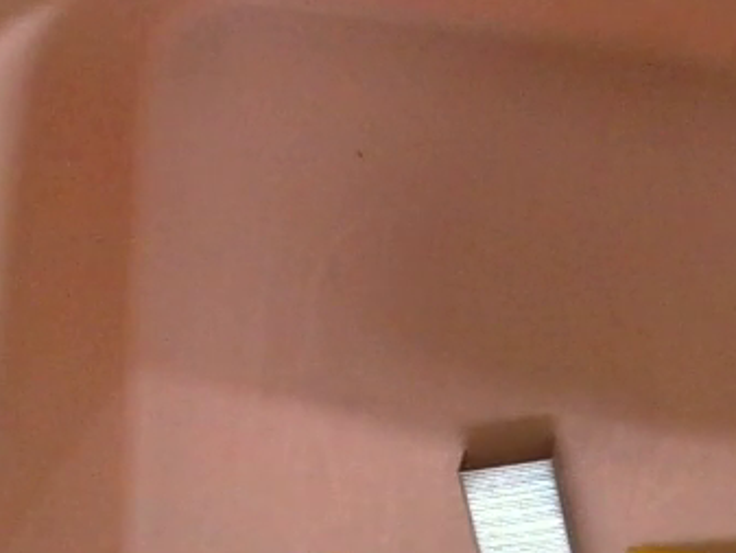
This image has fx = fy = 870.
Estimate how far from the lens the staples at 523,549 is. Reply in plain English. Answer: Its depth is about 11.5 centimeters.
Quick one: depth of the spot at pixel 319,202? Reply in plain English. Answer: Maybe 11.0 centimeters.
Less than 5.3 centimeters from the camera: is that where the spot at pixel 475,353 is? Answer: no
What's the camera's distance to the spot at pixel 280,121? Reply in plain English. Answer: 10.8 centimeters.
